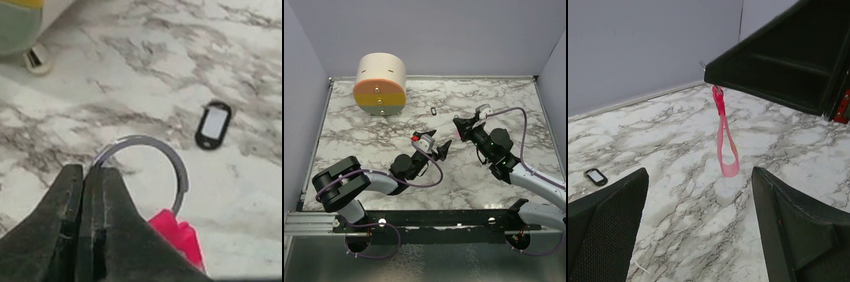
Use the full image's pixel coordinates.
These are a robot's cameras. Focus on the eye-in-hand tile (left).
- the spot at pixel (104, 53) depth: 53.1 centimetres
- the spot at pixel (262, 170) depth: 43.5 centimetres
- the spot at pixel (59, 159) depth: 45.6 centimetres
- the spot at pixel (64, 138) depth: 46.8 centimetres
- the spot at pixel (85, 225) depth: 10.3 centimetres
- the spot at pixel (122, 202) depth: 11.4 centimetres
